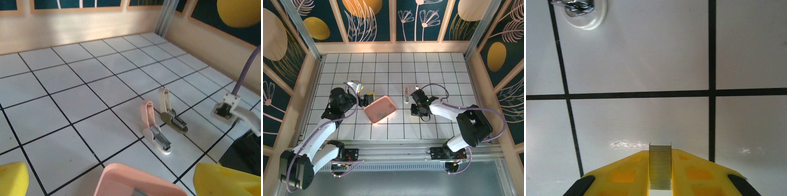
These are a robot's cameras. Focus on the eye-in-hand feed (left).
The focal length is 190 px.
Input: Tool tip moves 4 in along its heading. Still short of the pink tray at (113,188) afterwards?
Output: Yes.
